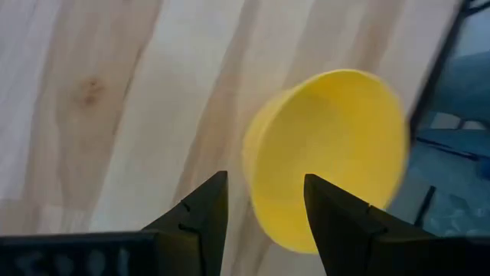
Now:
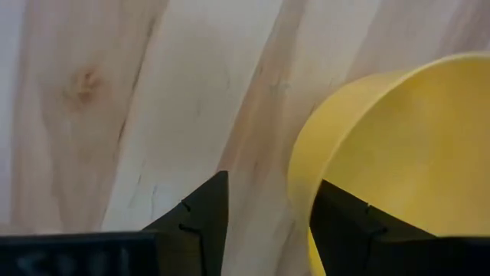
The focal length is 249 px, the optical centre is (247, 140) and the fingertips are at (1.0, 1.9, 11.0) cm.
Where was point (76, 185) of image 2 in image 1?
[77, 170]
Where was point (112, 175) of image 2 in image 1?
[106, 163]
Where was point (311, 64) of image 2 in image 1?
[256, 76]
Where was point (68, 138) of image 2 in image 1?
[74, 132]
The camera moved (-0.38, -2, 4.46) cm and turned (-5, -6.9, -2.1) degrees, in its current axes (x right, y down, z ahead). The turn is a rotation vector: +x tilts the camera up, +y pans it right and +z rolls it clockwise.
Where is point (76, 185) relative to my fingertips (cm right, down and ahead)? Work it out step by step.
Match in image 1: (77, 170)
Lens distortion: small
Corrected for the turn = (77, 170) rotated by (5, 6.9, 2.1) degrees = (118, 142)
Parallax in y = 142 − 185 = -43 px
Pixels from centre = 142 − 140 = 2 px
Depth = (focal length × move down − pixels from centre × move ahead) / parallax = (249 × (-2) − 2 × 4.46) / (-43) = (-498 − 8.92) / (-43) = -506.92 / (-43) = 11.8 cm
Right of the camera = (x − centre x) × depth / focal length = (76 − 247) × 11.8 / 249 = -8.1 cm
Down from the camera = (y − centre y) × depth / focal length = (185 − 140) × 11.8 / 249 = 2.1 cm
From the fingertips = (right, down, depth) − fingertips = (-8.1, 2.1, 11.8) − (1.0, 1.9, 11.0) = (-9.1, 0.2, 0.8) cm
Between the fingers? no
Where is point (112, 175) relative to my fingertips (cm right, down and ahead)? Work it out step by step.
Match in image 1: (106, 163)
Lens distortion: small
Corrected for the turn = (106, 163) rotated by (5, 6.9, 2.1) degrees = (143, 136)
Parallax in y = 136 − 175 = -39 px
Pixels from centre = 136 − 140 = -4 px
Depth = (focal length × move down − pixels from centre × move ahead) / parallax = (249 × (-2) − (-4) × 4.46) / (-39) = (-498 − (-17.84)) / (-39) = -480.16 / (-39) = 12.3 cm
Right of the camera = (x − centre x) × depth / focal length = (112 − 247) × 12.3 / 249 = -6.7 cm
Down from the camera = (y − centre y) × depth / focal length = (175 − 140) × 12.3 / 249 = 1.7 cm
From the fingertips = (right, down, depth) − fingertips = (-6.7, 1.7, 12.3) − (1.0, 1.9, 11.0) = (-7.7, -0.2, 1.3) cm
Between the fingers? no
